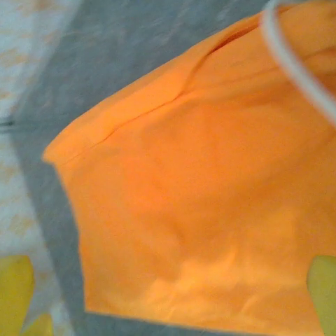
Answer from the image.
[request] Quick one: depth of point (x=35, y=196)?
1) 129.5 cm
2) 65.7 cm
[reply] 2
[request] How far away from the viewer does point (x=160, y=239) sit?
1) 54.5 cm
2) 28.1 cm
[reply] 2
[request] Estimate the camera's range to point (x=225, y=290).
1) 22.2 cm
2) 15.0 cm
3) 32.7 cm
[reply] 1
